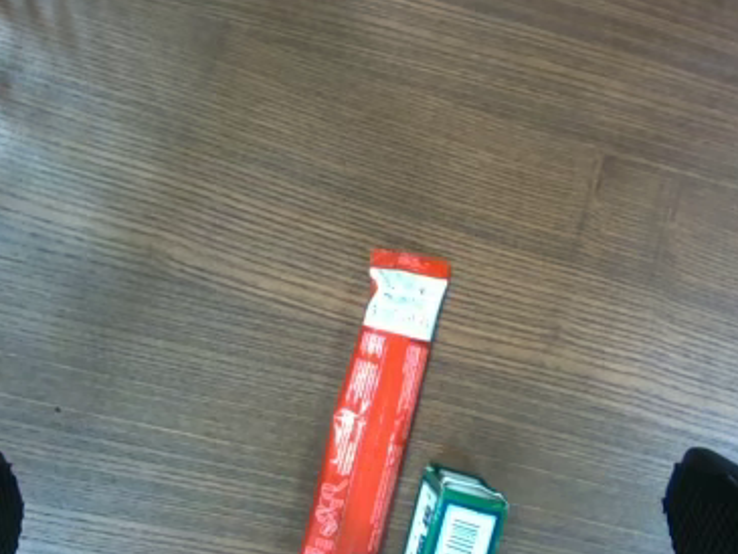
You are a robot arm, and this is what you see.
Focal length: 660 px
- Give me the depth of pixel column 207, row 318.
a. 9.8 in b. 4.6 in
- a
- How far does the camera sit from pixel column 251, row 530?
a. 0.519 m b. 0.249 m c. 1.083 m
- b
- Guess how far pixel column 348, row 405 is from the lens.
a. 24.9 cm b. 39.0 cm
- a
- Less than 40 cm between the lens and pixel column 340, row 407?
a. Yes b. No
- a
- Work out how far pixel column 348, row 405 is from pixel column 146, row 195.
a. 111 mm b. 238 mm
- a
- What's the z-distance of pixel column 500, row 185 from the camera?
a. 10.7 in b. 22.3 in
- a
